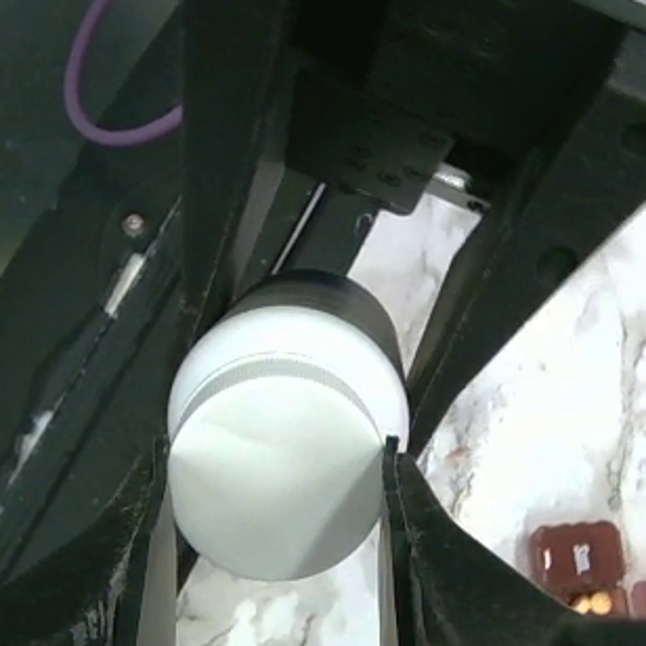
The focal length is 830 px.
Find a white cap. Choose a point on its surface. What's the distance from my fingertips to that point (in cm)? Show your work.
Where the fingertips would meet: pixel (286, 476), depth ~ 14.9 cm
White cap: pixel (288, 399), depth ~ 13.9 cm
Ahead = object depth - fingertip depth = 13.9 - 14.9 = -1.0 cm
Right of the fingertips ~ 0.1 cm
Down from the fingertips ~ -1.4 cm
Total distance = sqrt(ahead**2 + right**2 + down**2) = sqrt((-1.0)**2 + 0.1**2 + (-1.4)**2) = 1.7 cm
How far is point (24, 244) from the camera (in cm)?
43.4
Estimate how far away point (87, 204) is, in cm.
44.1
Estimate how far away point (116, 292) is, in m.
0.43
